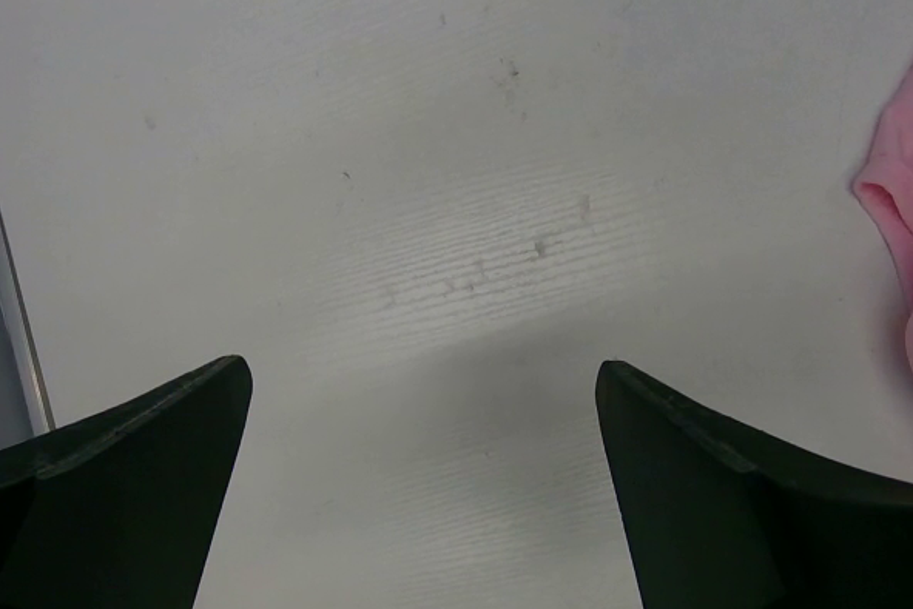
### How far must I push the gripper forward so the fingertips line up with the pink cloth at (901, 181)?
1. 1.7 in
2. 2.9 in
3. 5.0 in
3

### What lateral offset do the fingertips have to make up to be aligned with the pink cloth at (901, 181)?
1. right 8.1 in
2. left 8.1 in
1

